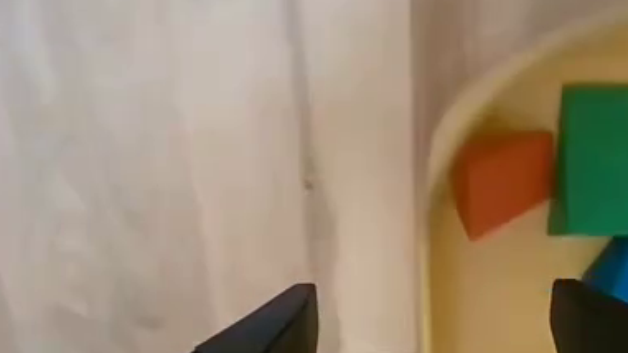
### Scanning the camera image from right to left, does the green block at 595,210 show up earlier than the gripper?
yes

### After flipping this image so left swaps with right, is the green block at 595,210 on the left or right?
left

